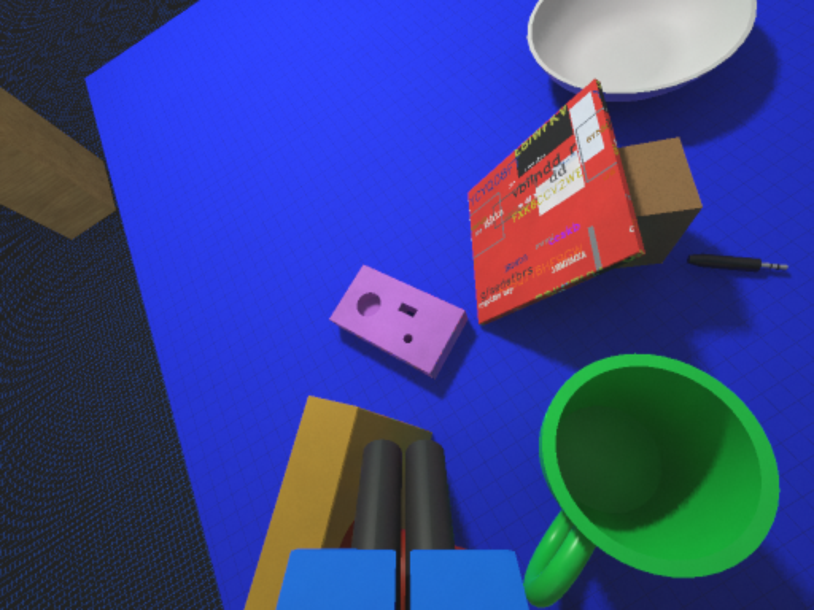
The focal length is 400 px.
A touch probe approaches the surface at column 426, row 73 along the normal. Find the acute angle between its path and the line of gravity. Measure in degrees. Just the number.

0

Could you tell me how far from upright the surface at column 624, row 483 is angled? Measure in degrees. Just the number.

90

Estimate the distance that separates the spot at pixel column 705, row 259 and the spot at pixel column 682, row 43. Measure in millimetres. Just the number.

187

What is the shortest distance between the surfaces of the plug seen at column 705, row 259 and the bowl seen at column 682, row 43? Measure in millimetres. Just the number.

112

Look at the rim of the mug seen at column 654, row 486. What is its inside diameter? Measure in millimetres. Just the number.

66

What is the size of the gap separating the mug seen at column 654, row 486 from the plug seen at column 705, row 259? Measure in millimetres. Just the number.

98

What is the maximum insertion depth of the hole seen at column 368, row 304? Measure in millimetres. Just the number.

9

